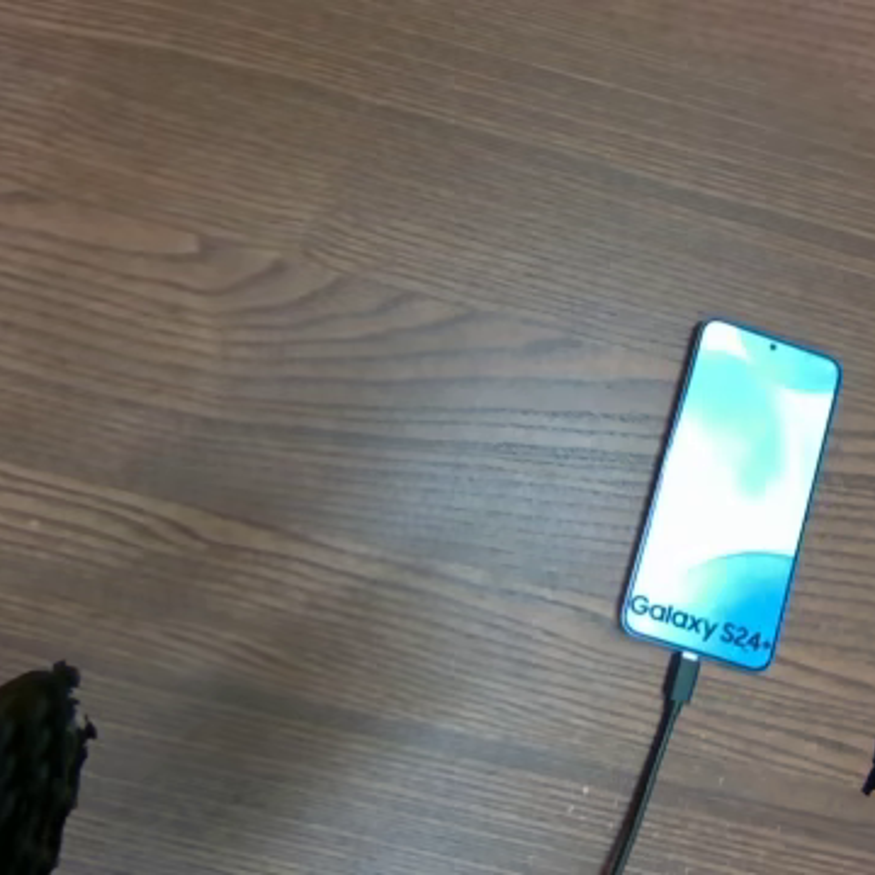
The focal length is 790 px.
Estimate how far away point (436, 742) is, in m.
0.35
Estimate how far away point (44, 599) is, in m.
0.34
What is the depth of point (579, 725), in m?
0.36
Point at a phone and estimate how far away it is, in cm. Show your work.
Pixel: (706, 599)
Edge pixels: (693, 650), (773, 339)
Apparent size = √((773 - 693)² + (650 - 339)²) = 321 px
Real size ≈ 15.4 cm
Depth = focal length × real size / apparent size = 790 × 15.4 / 321 = 37.9 cm
